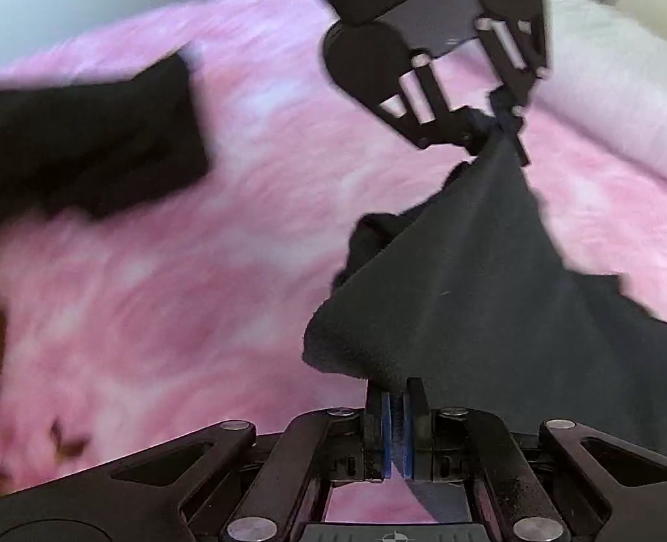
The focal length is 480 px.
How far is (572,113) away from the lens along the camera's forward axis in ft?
1.81

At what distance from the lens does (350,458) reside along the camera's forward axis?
100mm

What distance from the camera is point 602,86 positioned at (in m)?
0.53

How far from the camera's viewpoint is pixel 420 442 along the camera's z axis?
3.90 inches

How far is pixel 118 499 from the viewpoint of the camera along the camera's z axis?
0.210 ft

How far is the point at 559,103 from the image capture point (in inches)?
21.85

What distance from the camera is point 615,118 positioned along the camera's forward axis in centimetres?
52.8

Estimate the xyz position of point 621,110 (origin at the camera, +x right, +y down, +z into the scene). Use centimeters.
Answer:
(35.7, -20.4, 52.2)

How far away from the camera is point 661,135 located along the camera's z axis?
51.1 centimetres

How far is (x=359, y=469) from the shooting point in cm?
10.0

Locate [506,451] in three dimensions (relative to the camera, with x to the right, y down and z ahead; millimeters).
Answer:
(30, 32, 79)

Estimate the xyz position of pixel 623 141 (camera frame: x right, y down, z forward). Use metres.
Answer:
(0.359, -0.165, 0.529)
